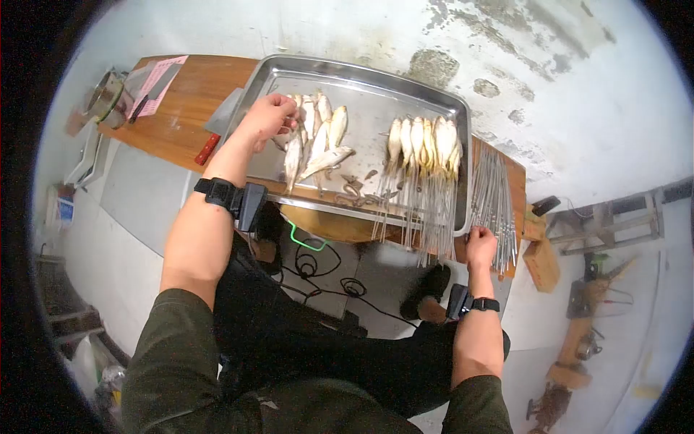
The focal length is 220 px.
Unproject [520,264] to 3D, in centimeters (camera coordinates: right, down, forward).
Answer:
(79.8, 24.8, 97.9)

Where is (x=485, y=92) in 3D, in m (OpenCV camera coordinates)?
(0.314, -0.347, 0.478)

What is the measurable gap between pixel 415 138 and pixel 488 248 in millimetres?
301

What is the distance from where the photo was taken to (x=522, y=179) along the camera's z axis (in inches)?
27.41

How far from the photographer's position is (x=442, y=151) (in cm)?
47.1

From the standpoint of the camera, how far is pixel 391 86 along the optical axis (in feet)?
1.76

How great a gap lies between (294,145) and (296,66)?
13.48 inches

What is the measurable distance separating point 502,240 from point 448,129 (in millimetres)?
399

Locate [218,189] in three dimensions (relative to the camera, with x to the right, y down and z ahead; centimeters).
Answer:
(-20.9, -4.0, 24.8)

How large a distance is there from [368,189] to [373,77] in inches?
13.60

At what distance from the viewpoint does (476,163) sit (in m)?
0.65

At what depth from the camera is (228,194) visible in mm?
260

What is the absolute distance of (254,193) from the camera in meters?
0.28

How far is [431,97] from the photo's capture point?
556 mm

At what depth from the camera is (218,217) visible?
0.24 meters

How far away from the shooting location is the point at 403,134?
49.3 centimetres
